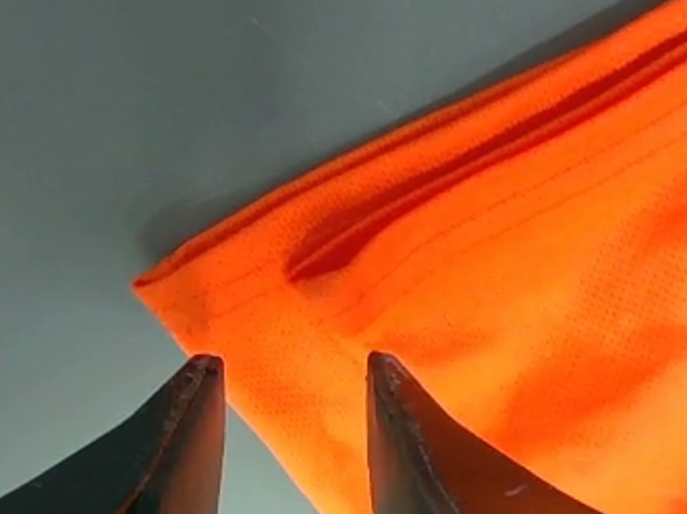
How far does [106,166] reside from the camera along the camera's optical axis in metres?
0.140

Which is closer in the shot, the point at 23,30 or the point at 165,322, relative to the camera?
the point at 23,30

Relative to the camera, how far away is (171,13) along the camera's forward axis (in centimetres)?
12.5

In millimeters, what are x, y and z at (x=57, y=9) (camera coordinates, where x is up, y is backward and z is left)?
(38, -122, 44)

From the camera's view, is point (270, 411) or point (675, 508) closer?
point (270, 411)

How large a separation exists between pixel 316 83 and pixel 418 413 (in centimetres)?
5.8

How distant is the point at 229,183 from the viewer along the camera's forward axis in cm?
14.5

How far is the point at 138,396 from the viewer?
0.174 meters

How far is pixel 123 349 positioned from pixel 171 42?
6.8 cm

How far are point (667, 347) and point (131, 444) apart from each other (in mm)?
121

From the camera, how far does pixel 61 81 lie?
12.9cm

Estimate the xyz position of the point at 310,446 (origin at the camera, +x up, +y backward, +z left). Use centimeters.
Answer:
(-4.4, -18.7, 0.8)

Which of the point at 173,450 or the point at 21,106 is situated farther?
the point at 21,106

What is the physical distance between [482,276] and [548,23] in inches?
1.97

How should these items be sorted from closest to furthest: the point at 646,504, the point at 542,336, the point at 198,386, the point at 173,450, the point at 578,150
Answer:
the point at 173,450
the point at 198,386
the point at 578,150
the point at 542,336
the point at 646,504

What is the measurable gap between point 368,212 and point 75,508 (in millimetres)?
88

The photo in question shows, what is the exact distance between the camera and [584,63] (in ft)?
0.456

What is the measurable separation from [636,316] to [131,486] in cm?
11.9

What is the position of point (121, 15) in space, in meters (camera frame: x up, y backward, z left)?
(0.038, -0.124, 0.035)

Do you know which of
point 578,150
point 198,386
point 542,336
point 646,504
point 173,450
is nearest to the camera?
point 173,450

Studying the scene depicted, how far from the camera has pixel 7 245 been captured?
14.6 cm

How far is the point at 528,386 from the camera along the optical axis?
18.0 cm

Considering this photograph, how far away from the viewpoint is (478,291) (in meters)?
0.164
